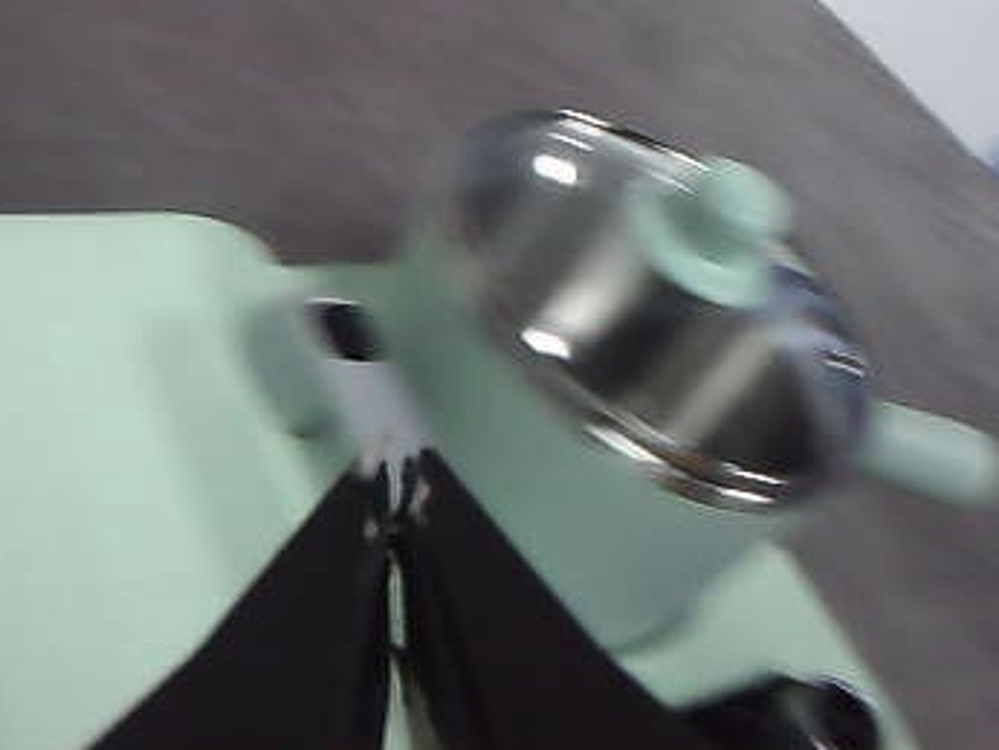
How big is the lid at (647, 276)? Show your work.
True size ≈ 15.0 cm
Edges: (493, 122), (839, 468)
Size in the image = √((839 − 493)² + (468 − 122)²) = 489 px
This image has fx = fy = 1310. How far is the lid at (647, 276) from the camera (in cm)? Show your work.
Depth = focal length × true size ÷ size in the image = 1310 × 15.0 ÷ 489 = 40.2 cm
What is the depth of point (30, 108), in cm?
57.2
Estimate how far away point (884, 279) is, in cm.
80.8
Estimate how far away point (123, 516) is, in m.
0.335
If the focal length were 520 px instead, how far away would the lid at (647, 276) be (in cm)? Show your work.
Depth = focal length × true size ÷ size in the image = 520 × 15.0 ÷ 489 = 16.0 cm
